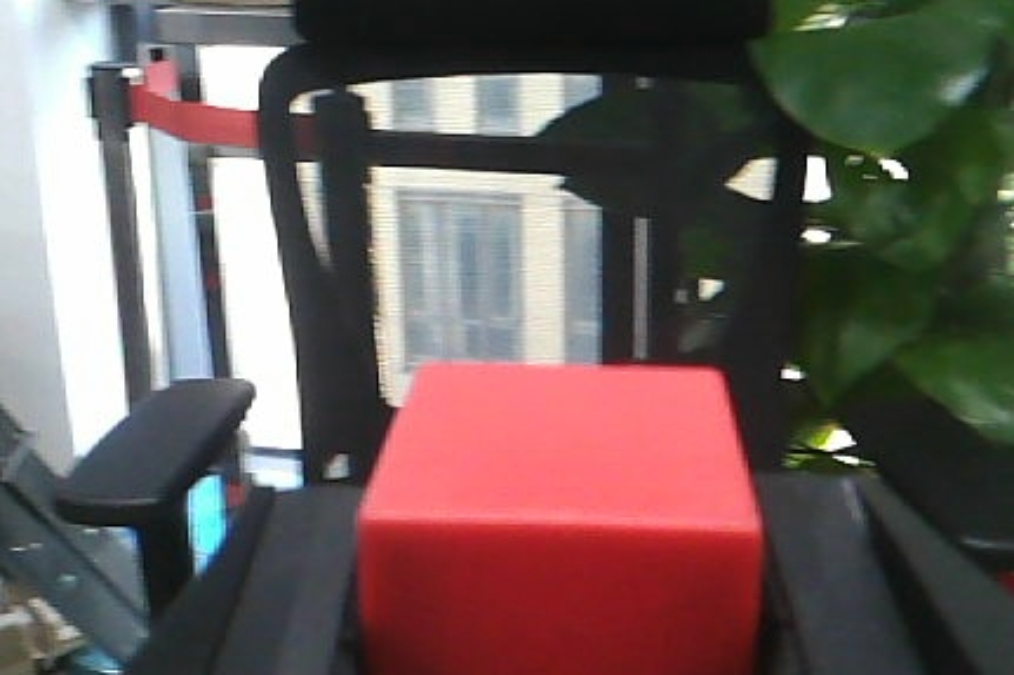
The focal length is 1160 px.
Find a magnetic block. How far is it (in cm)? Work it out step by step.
Pixel: (558, 598)
Edges: (358, 603), (761, 603)
Span in the image = 761 - 358 = 403 px
Actual span ≈ 3.0 cm
Depth = focal length * actual span / span in the image = 1160 * 3.0 / 403 = 8.6 cm
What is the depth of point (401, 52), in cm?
100.5
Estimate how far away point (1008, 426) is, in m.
0.912
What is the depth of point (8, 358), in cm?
178.1
